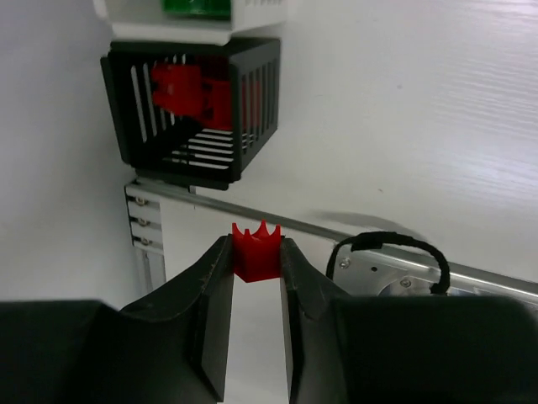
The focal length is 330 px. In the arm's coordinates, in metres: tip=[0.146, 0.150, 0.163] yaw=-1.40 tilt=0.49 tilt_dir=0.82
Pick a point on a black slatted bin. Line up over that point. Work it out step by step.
Black slatted bin: pixel (192, 101)
Where the gripper would land: (257, 243)
Offset right in the picture ≈ -0.075 m
Offset up in the picture ≈ 0.043 m
Picture right, in the arm's axes = (cos(yaw), sin(yaw)) = (cos(-1.40), sin(-1.40)) = (0.170, -0.985)
Picture up, in the arm's axes = (-sin(yaw), cos(yaw)) = (0.985, 0.170)
Move = offset right · picture right + offset up · picture up = -0.075 · (0.170, -0.985) + 0.043 · (0.985, 0.170) = (0.030, 0.081) m
Target = tip + move = (0.146, 0.150) + (0.030, 0.081) = (0.176, 0.231) m
Distance to move = √(0.030² + 0.081²) = 0.086 m
Already lined up (within 0.02 m)? 0.086 ≥ 0.02, so no
